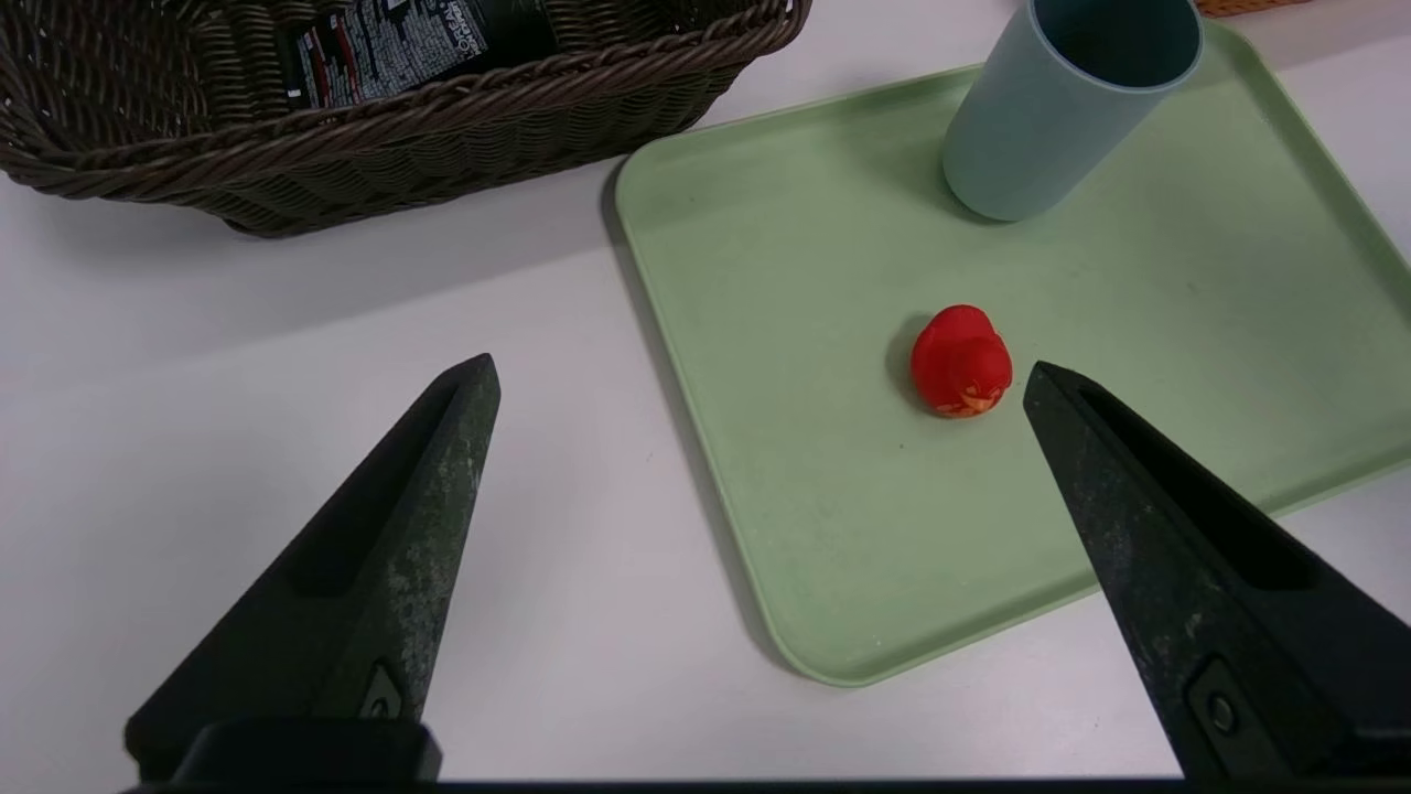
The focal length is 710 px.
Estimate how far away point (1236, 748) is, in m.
0.07
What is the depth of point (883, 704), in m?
0.29
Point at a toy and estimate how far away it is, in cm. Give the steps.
Location: (962, 362)
Opposite edges: (935, 316), (983, 413)
Size in pixels = √((983 - 935)² + (413 - 316)²) = 108 px
Physical size ≈ 5.0 cm
Distance = focal length × physical size / size in pixels = 710 × 5.0 / 108 = 32.9 cm
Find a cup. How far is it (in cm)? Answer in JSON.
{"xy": [1064, 105], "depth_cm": 28.0}
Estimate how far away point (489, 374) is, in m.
0.12
